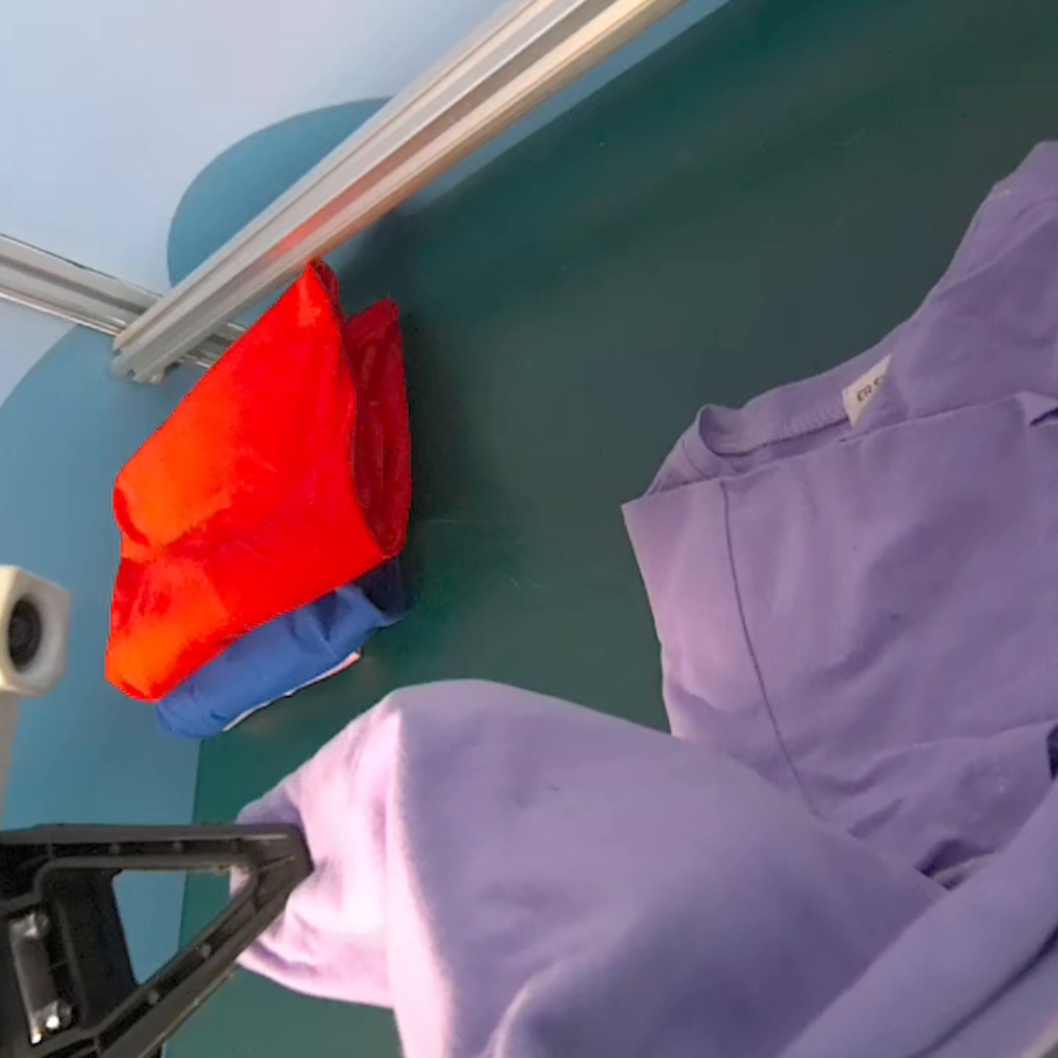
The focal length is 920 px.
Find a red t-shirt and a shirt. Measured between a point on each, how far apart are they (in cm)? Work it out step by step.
Red t-shirt: pixel (264, 494), depth: about 55.7 cm
Shirt: pixel (888, 663), depth: about 31.3 cm
Offset across the image: about 28.8 cm
Depth offset = 55.7 - 31.3 = 24.4 cm
Straight-line distance = sqrt(offset across the image^2 + depth offset^2) = sqrt(28.8^2 + 24.4^2) = 37.7 cm
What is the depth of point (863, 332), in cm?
35.0
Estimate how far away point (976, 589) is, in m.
0.296
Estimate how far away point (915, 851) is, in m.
0.288
